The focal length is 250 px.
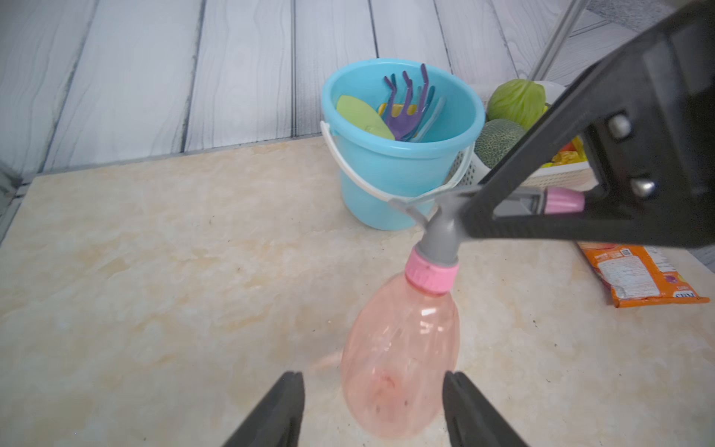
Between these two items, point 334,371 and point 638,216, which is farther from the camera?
point 334,371

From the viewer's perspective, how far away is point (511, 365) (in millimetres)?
330

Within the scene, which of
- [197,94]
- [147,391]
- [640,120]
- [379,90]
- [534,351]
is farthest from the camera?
[197,94]

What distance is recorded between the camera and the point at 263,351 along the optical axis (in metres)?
0.310

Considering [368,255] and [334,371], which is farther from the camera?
[368,255]

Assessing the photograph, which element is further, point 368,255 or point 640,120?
point 368,255

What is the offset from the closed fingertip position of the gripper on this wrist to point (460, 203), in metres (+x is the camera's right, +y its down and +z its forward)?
(0.046, -0.066, 0.027)

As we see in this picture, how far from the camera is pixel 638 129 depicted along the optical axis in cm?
7.7

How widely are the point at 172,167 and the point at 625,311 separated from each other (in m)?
0.801

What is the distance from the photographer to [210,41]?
408mm

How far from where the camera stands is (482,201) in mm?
112

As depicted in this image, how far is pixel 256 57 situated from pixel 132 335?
445 millimetres

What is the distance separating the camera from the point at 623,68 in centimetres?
7.0

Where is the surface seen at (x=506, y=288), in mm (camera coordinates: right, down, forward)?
(220, 76, 391)

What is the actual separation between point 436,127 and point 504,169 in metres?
0.320

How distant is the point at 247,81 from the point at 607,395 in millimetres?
718

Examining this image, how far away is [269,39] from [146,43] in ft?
0.594

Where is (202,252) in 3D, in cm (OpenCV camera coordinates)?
(-24.6, 2.2, 37.4)

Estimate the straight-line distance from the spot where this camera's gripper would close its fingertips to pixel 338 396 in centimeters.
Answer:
23.5

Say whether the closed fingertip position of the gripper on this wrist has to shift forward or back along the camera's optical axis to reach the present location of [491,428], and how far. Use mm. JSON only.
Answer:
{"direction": "back", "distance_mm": 32}

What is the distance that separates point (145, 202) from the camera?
41.4 centimetres

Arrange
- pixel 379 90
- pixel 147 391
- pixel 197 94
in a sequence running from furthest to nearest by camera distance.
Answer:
pixel 197 94, pixel 379 90, pixel 147 391

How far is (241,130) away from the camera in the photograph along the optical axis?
0.518 meters

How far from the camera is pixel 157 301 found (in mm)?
330

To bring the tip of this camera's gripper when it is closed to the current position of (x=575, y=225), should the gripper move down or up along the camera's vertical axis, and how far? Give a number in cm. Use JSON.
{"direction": "up", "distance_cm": 5.5}

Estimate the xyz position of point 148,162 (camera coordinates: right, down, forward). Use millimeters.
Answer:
(-403, -128, 462)

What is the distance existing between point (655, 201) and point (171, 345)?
0.422 meters
